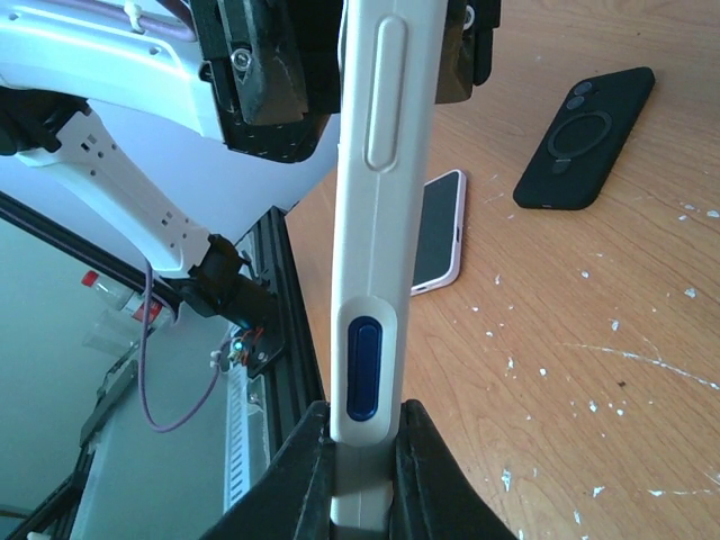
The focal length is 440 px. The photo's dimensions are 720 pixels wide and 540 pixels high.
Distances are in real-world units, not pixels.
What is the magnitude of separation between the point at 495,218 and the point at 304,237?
0.34 m

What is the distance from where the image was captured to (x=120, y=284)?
2.877ft

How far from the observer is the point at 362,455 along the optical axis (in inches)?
3.04

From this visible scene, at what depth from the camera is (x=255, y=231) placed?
0.85 meters

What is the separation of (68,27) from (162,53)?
6.5cm

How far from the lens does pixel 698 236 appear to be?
282 mm

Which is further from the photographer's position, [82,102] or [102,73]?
[82,102]

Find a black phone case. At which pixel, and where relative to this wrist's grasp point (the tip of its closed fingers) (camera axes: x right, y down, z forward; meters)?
[585,135], offset (0.197, -0.149, 0.289)

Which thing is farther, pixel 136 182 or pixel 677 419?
pixel 136 182

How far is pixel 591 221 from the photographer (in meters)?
0.34

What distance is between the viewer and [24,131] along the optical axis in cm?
34.6

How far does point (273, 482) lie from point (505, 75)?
0.59 meters

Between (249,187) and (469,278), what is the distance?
1.854 ft

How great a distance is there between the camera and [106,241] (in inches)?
33.04

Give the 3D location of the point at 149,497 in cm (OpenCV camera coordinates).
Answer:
(-27.8, 30.3, 57.4)

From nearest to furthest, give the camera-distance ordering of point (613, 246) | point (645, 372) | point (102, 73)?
point (645, 372)
point (102, 73)
point (613, 246)

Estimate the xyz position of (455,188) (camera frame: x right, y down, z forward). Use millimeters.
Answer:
(103, -85, 474)

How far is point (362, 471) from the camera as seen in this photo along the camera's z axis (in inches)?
3.07
